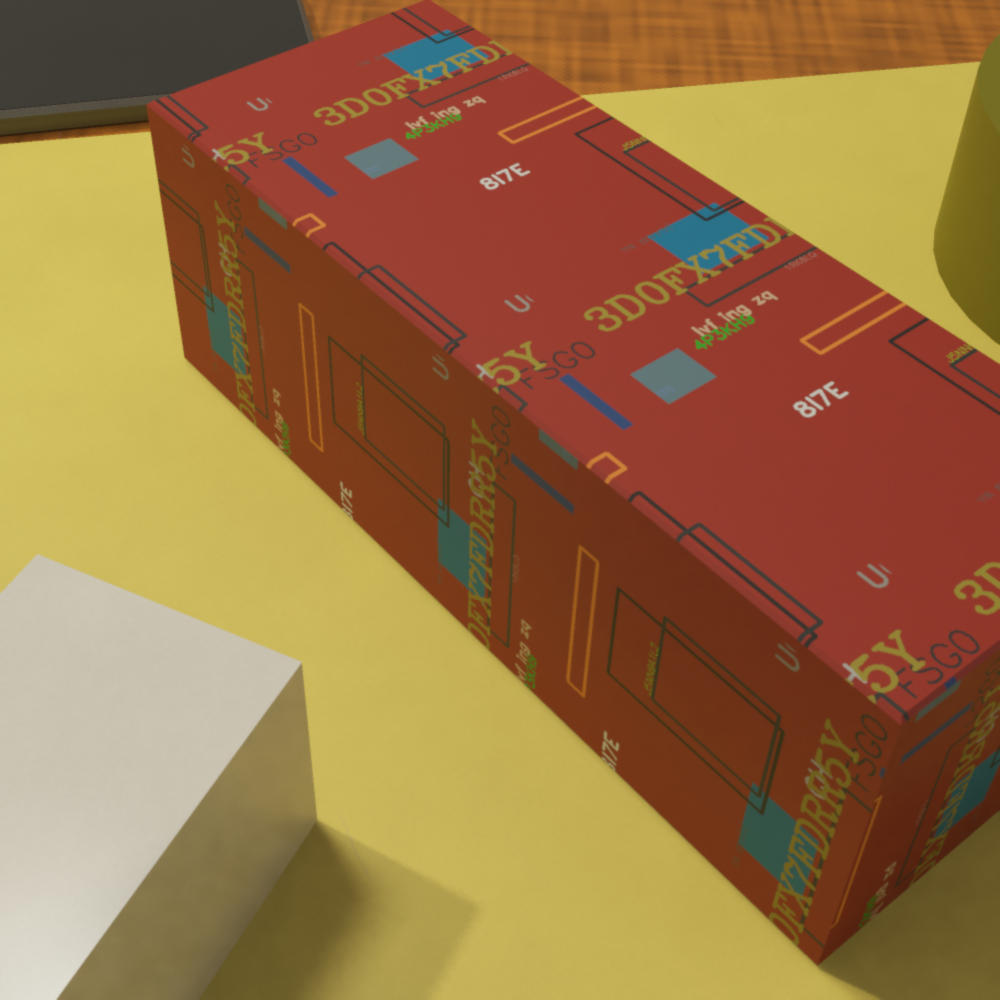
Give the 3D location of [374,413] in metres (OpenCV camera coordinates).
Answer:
(-0.024, -0.017, 0.306)

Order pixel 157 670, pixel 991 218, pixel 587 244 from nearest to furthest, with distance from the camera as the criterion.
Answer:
pixel 157 670
pixel 587 244
pixel 991 218

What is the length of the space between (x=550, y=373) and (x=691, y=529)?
4.2 centimetres

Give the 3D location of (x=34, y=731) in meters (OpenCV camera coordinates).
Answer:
(-0.072, 0.036, 0.243)

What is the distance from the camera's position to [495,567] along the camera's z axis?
0.295 metres

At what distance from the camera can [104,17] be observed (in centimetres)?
47.1

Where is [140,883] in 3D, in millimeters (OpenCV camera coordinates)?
(-51, 55, 225)

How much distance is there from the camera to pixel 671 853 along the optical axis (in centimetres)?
28.3

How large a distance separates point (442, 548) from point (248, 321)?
0.068 m

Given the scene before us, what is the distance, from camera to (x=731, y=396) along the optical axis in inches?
10.45

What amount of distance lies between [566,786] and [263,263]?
0.119m

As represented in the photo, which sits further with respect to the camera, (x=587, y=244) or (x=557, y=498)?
(x=587, y=244)

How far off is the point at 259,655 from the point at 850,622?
0.306ft

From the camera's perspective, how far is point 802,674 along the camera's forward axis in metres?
0.232

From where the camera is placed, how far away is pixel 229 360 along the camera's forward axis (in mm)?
352

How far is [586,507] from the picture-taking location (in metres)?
0.259

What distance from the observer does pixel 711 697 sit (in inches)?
10.05

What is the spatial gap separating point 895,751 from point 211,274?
18.4cm

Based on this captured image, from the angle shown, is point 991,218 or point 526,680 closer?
point 526,680

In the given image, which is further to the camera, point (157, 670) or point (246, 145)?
point (246, 145)

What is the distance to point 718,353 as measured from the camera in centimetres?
27.3

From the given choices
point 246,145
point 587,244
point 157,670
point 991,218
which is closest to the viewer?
point 157,670

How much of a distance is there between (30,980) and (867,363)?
0.166 metres
